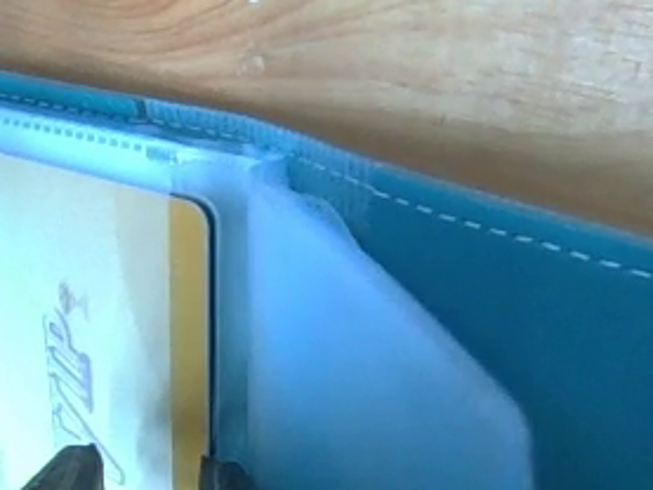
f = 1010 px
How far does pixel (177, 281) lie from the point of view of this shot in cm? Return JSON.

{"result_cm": 13.8}

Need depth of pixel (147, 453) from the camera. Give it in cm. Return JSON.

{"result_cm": 15.1}

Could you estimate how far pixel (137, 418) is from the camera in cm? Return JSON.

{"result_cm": 14.9}

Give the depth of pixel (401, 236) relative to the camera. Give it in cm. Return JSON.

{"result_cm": 12.9}

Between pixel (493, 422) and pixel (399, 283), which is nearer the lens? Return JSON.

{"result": "pixel (493, 422)"}

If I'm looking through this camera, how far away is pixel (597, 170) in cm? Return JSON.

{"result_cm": 11.7}

